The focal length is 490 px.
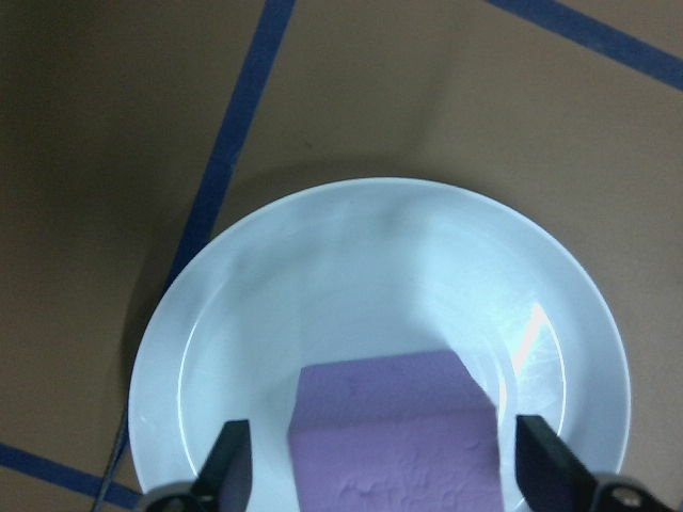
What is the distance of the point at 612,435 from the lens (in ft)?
0.674

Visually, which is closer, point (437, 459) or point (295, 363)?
point (437, 459)

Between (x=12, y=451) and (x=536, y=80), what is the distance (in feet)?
0.899

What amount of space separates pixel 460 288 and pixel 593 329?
0.056m

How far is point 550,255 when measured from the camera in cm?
19.4

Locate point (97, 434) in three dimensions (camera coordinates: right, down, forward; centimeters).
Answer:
(-11.0, 7.9, 21.7)

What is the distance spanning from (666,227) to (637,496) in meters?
0.140

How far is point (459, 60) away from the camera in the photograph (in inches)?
7.61

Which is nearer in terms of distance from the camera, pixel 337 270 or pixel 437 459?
pixel 437 459

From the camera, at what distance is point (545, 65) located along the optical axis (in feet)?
0.637

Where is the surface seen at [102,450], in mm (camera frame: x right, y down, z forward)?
(-108, 87, 218)

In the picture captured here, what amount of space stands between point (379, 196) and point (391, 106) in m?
0.037

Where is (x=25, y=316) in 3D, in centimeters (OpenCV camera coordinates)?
(-13.6, 2.6, 20.8)

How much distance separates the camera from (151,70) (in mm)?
191

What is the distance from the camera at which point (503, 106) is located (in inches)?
7.73

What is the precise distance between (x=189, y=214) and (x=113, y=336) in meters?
0.063

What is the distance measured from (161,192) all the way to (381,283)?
0.317 ft

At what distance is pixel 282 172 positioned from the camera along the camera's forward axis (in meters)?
0.199

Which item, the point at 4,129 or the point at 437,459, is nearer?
the point at 437,459

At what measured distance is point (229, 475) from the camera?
0.127 meters

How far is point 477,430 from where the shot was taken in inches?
6.03
